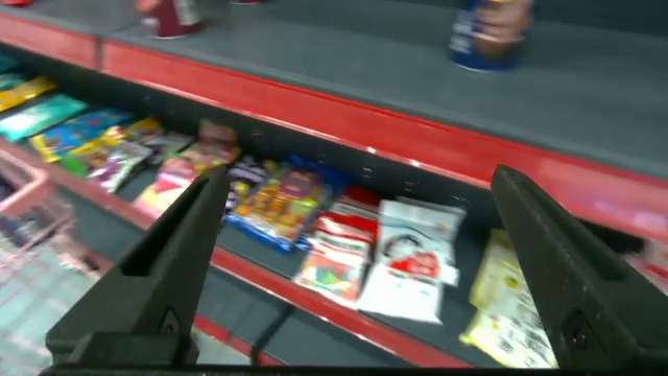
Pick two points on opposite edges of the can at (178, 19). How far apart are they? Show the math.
Real span ~ 6.5 cm
Edge pixels: (142, 19), (200, 19)
Span in the image = 200 - 142 = 58 px
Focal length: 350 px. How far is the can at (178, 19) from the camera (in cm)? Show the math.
Depth = focal length * real span / span in the image = 350 * 6.5 / 58 = 39.2 cm
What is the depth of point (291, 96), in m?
0.33
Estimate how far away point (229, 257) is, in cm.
70.5
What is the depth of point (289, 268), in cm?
67.6
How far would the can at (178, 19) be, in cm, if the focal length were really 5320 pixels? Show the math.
Depth = focal length * real span / span in the image = 5320 * 6.5 / 58 = 596.2 cm
